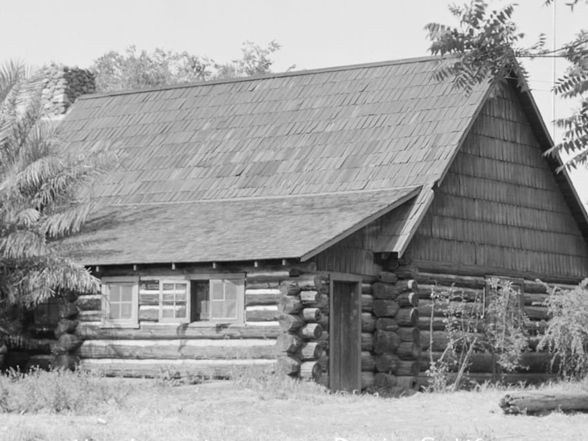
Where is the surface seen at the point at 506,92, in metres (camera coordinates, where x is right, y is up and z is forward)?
(4.26, 2.57, 26.12)

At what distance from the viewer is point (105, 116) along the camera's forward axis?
30.2m

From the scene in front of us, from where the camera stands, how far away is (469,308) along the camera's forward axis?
24461 mm

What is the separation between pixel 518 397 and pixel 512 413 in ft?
0.85

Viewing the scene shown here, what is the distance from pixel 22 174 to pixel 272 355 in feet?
17.7

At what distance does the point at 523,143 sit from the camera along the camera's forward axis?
87.2 ft

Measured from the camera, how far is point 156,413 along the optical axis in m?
17.8

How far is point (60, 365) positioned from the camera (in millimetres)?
23300

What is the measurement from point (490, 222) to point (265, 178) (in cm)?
448

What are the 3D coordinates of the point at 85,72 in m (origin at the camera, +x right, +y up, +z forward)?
(-5.44, 3.86, 33.95)

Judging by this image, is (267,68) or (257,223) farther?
(267,68)

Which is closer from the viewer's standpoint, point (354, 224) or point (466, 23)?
point (466, 23)

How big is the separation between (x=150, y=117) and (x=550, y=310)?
9994mm

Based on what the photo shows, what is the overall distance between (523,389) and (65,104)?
14960mm

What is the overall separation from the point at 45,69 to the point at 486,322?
9585 millimetres

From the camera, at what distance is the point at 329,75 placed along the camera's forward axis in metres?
27.9

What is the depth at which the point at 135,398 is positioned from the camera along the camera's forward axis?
1945 cm

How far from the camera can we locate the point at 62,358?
23.3 meters

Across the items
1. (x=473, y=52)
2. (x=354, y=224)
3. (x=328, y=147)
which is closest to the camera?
(x=473, y=52)

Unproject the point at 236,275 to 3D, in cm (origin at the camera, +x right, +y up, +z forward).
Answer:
(-96, -93, 2181)

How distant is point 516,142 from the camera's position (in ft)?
86.4

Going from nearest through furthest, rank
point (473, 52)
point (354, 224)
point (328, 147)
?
1. point (473, 52)
2. point (354, 224)
3. point (328, 147)

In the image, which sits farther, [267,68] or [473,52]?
[267,68]
